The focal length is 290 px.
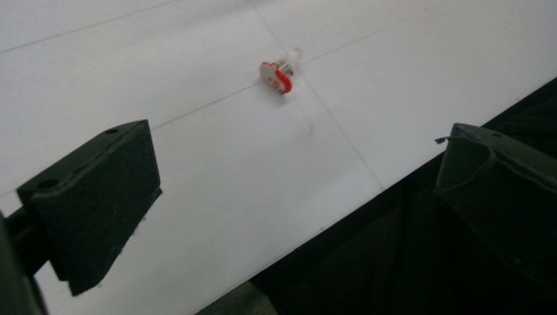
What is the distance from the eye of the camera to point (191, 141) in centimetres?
17.8

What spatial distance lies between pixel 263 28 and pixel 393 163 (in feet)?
0.459

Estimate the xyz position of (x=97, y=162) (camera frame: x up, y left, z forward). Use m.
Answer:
(-0.001, 0.040, 0.063)

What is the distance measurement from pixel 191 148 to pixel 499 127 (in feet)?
0.757

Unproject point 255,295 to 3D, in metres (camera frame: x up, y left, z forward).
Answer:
(-0.074, 0.012, 0.153)

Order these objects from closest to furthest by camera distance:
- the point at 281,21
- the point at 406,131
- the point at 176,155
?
the point at 176,155 → the point at 406,131 → the point at 281,21

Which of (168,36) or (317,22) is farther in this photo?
(317,22)

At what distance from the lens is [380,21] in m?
0.239

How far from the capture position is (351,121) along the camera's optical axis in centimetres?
20.0

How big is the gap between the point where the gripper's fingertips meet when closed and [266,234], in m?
0.075

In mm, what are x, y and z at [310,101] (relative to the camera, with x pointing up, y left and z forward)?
(40, -22, 201)

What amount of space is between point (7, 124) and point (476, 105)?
319mm

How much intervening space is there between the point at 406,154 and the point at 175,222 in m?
0.156

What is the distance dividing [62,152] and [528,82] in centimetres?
35.1

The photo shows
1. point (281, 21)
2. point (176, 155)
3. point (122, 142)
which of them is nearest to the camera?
point (122, 142)

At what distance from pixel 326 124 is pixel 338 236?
0.075 meters

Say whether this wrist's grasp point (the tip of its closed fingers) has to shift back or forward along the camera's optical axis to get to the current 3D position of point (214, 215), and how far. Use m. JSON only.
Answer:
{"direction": "forward", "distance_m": 0.055}

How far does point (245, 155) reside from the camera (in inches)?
7.06

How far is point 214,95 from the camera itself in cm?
19.2

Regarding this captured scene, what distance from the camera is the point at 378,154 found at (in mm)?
194

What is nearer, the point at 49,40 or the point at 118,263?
the point at 118,263

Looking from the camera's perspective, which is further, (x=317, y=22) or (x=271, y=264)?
(x=317, y=22)

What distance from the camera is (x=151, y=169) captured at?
0.084 metres

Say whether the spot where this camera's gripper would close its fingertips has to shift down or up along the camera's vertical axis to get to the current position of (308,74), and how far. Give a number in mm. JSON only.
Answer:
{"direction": "up", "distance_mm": 57}

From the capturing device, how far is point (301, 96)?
20.2cm

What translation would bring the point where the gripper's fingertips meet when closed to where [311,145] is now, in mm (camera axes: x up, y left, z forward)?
(4, -17, 81)

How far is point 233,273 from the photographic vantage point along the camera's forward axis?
0.154 meters
